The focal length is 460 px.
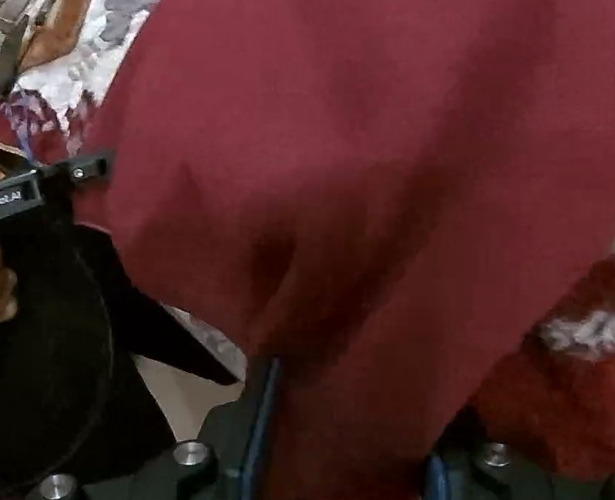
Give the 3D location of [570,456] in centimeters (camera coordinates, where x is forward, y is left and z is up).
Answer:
(8.1, -5.8, -4.7)

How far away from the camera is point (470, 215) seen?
90mm

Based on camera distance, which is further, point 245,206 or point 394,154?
point 245,206

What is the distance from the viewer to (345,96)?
118mm

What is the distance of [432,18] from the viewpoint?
106 millimetres

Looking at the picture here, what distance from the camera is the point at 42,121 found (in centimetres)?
51.4

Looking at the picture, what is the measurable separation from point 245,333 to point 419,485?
7.2cm

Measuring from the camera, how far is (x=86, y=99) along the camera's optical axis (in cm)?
49.0

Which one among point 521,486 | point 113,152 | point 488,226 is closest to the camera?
point 521,486

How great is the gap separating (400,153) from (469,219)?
2.3 centimetres

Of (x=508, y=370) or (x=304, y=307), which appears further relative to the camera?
(x=304, y=307)

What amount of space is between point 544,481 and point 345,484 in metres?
0.056

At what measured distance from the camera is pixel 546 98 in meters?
0.084

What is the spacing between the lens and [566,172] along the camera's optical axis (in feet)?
0.255

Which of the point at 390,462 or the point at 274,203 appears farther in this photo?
the point at 274,203

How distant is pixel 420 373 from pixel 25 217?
21.5 centimetres

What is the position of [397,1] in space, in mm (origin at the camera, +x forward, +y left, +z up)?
(116, -25, 72)

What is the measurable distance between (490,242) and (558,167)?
0.021m

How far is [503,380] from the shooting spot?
9.2 cm

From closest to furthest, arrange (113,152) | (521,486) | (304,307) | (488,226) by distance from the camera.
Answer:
(521,486), (488,226), (304,307), (113,152)

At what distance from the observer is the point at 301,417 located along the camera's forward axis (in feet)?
0.378

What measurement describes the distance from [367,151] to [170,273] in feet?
0.290

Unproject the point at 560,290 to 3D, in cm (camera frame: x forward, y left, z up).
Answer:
(7.9, -4.9, -0.8)
